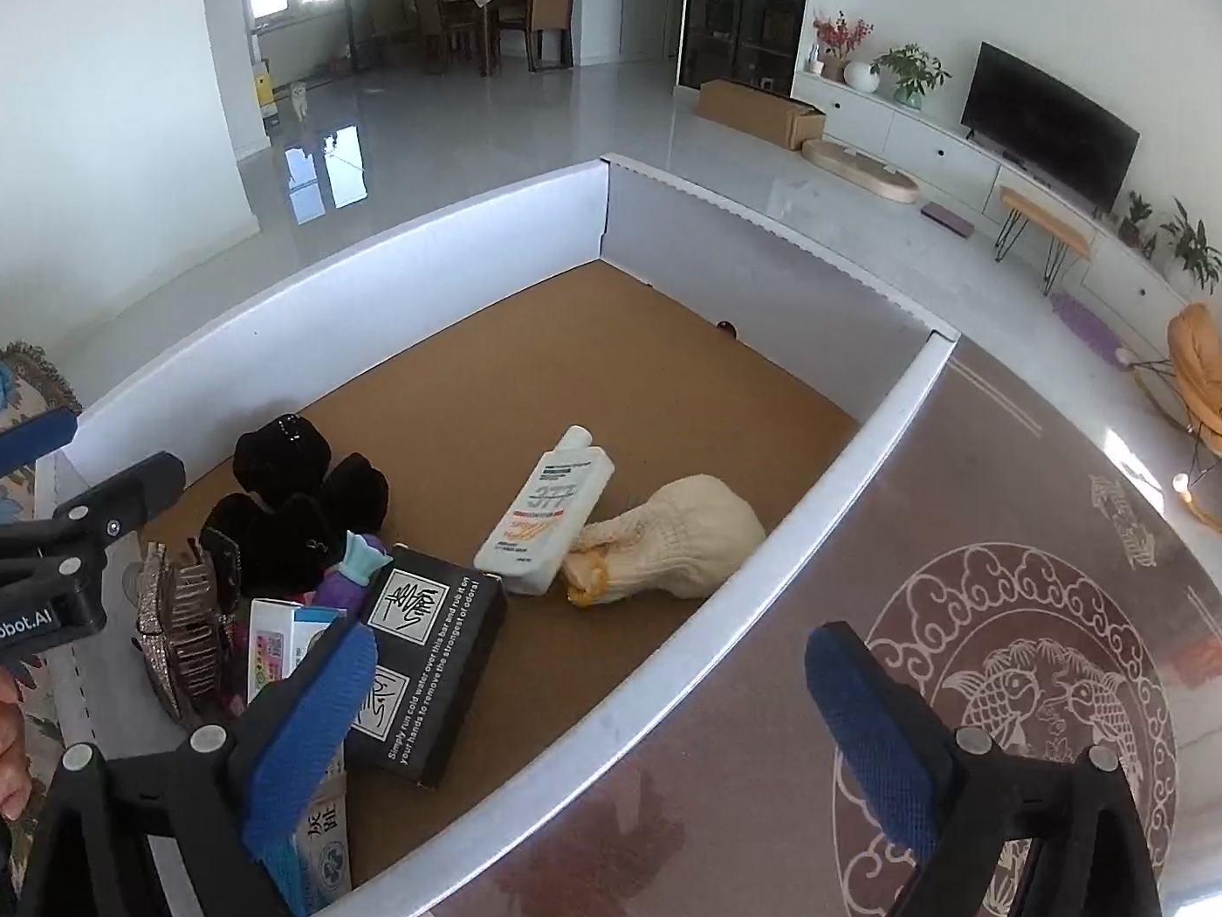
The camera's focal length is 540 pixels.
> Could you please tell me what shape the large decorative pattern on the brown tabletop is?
Round, like a medallion
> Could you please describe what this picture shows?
A gripper with blue-padded fingers is held over a shallow, white-sided box of assorted household items, with a bright living room in the background.
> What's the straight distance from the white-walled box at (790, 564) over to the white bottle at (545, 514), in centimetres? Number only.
13.0
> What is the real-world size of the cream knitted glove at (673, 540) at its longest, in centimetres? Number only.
9.7
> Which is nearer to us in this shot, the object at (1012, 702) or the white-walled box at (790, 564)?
white-walled box
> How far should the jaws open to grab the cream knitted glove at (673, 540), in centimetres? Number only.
4.9
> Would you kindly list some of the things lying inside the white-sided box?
White bottle, cream knitted item, black printed box, hair claw clip, fuzzy black item
